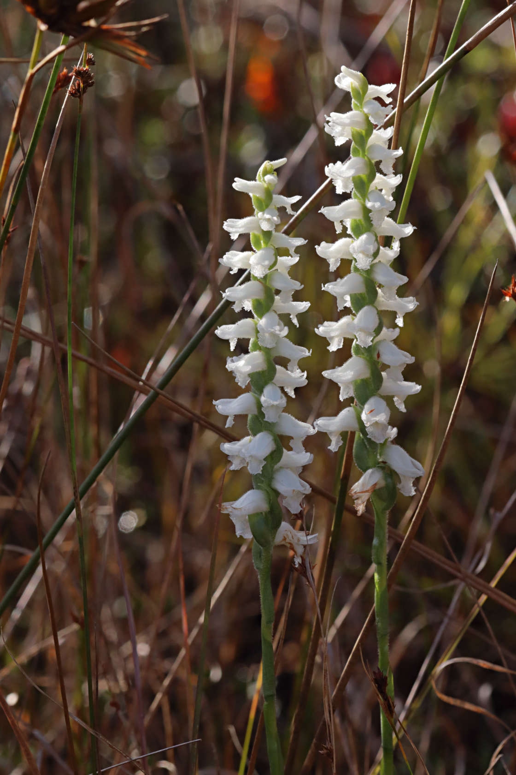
Q1. Estimate the white flower @ (x=249, y=451)'s real width, not how big it looks in the image.
A1. 0.9 centimeters

Q2. So how far away from us is the white flower @ (x=249, y=451) in this picture?
A2. 25.5 centimeters

